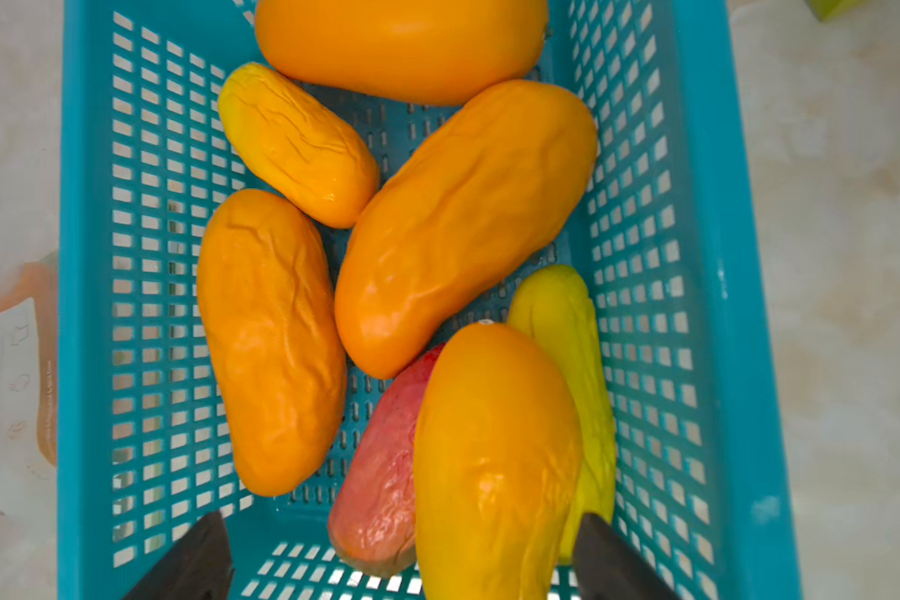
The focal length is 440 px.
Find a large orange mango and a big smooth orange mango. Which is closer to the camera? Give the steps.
Large orange mango: at (403, 13), depth ≈ 18.8 cm
Big smooth orange mango: at (263, 284), depth ≈ 21.2 cm
Depths: 18.8 < 21.2
Closer to the camera: large orange mango
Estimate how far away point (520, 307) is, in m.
0.201
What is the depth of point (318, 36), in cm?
20.8
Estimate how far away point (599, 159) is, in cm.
19.5
